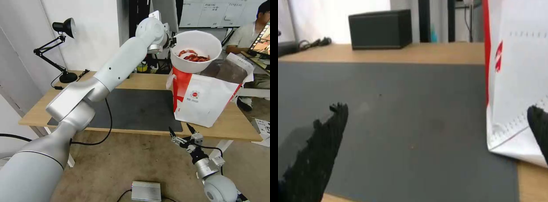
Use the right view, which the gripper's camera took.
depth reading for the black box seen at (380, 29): 75.0 cm
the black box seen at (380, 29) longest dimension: 23.1 cm
